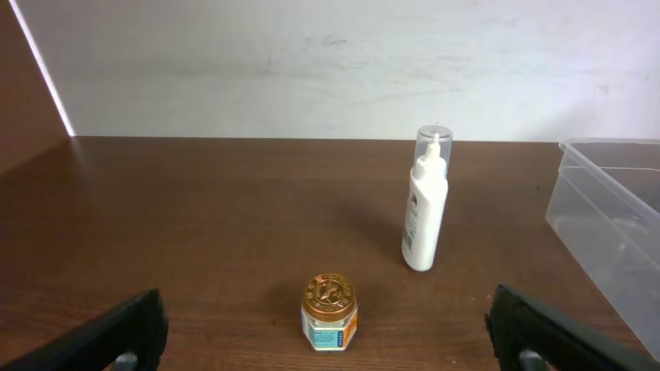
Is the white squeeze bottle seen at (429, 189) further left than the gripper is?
No.
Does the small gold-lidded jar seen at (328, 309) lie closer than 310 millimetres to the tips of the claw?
Yes.
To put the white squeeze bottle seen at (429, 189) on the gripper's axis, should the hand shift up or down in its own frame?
Down.
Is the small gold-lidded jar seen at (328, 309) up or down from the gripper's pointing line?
Down.
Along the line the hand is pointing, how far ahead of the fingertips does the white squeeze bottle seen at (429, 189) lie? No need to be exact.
Roughly 19 centimetres.
